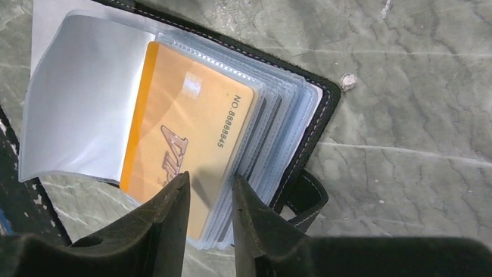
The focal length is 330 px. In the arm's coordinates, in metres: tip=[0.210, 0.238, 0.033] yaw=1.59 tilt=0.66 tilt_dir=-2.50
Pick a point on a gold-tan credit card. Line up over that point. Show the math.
Gold-tan credit card: pixel (185, 141)
Going straight down, the gripper lands at: (208, 181)
Offset right in the picture ≈ -0.012 m
Offset up in the picture ≈ 0.017 m
Picture right, in the arm's axes = (cos(yaw), sin(yaw)) = (cos(1.59), sin(1.59)) = (-0.019, 1.000)
Picture up, in the arm's axes = (-sin(yaw), cos(yaw)) = (-1.000, -0.019)
Move = offset right × picture right + offset up × picture up = -0.012 × (-0.019, 1.000) + 0.017 × (-1.000, -0.019) = (-0.017, -0.012) m
Goal = tip + move = (0.210, 0.238) + (-0.017, -0.012) = (0.193, 0.226) m
Length of the move = √((-0.017)² + (-0.012)²) = 0.021 m
Lined up before moving (within 0.02 m)? 0.021 ≥ 0.02, so no
